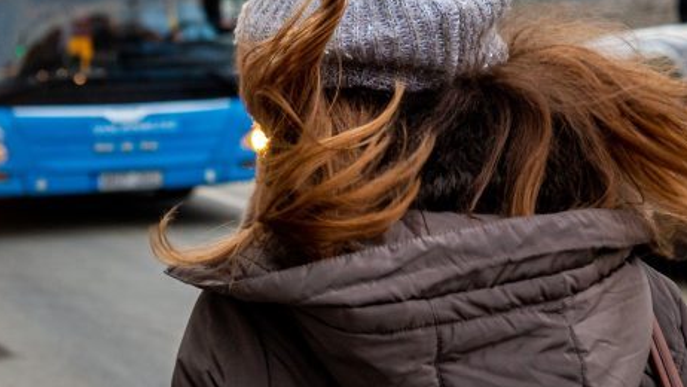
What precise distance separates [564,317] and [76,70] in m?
11.6

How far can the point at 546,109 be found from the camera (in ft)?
5.82

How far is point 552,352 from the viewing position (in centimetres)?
166

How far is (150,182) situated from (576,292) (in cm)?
1157

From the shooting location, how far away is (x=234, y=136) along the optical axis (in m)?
13.4

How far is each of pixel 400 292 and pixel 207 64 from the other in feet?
38.6

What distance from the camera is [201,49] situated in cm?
1322

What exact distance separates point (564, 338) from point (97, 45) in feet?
38.2

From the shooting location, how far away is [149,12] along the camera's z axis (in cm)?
1318

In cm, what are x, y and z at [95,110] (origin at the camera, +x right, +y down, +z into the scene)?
(-193, -64, 1301)

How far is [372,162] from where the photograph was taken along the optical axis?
167 centimetres

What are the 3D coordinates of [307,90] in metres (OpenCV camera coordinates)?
(-0.04, -0.10, 1.68)

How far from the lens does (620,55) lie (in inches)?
77.2

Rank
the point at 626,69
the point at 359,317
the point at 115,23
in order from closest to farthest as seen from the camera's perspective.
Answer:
1. the point at 359,317
2. the point at 626,69
3. the point at 115,23

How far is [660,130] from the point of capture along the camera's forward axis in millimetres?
1854

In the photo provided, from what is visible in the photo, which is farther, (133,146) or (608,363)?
(133,146)

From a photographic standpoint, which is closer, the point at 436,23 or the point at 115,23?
the point at 436,23

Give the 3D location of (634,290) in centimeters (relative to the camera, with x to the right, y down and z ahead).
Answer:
(30, 10, 178)

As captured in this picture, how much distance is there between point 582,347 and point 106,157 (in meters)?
11.5

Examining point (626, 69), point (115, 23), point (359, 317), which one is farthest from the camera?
point (115, 23)

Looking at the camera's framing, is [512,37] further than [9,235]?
No

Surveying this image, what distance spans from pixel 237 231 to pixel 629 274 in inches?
16.4

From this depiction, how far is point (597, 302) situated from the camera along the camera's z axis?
1.72m
